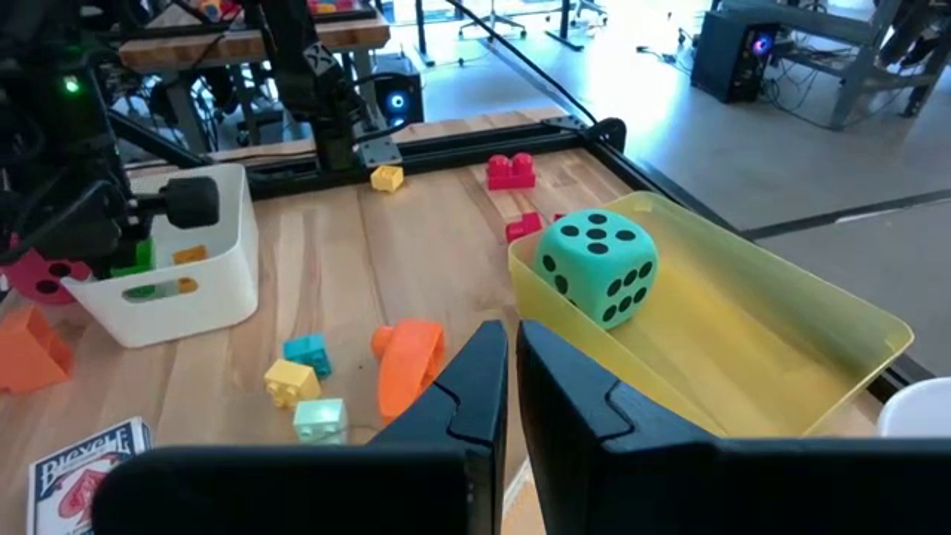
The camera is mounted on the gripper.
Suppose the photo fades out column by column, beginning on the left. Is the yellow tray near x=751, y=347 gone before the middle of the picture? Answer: no
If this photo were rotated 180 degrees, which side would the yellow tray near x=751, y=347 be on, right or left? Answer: left
